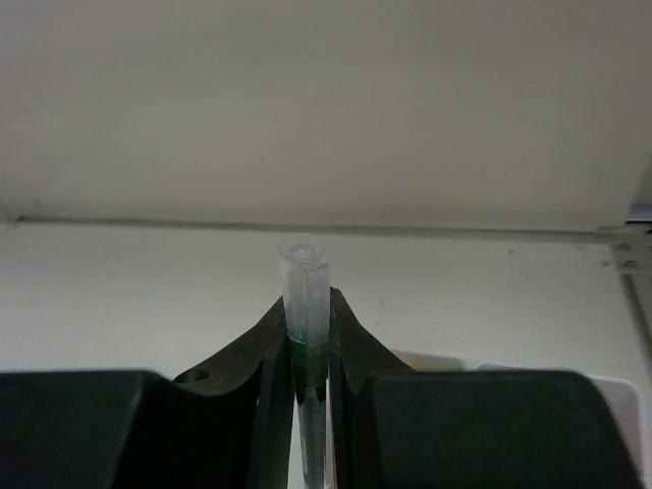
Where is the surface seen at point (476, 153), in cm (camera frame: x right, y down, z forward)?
(17.8, -11.3, 48.1)

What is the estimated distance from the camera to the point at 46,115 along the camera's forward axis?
0.626 m

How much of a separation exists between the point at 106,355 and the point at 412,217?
44.9 cm

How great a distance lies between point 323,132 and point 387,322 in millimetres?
250

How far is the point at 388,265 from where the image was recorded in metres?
0.530

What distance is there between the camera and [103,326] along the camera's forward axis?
0.555 meters

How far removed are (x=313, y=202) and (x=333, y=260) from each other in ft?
0.330

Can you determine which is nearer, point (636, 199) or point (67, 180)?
point (636, 199)

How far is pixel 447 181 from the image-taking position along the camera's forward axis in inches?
20.42

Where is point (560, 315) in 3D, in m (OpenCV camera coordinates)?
(0.250, 0.073, 0.429)

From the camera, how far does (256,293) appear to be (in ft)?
1.774

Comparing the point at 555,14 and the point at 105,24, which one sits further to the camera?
the point at 105,24

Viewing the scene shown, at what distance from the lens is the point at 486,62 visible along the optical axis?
409mm

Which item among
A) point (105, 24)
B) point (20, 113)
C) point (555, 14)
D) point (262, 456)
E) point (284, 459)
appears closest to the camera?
point (262, 456)

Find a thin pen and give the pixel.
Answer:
[305,280]

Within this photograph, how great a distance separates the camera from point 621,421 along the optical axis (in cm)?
24.7

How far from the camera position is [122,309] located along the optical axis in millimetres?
572

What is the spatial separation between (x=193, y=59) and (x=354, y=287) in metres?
0.347
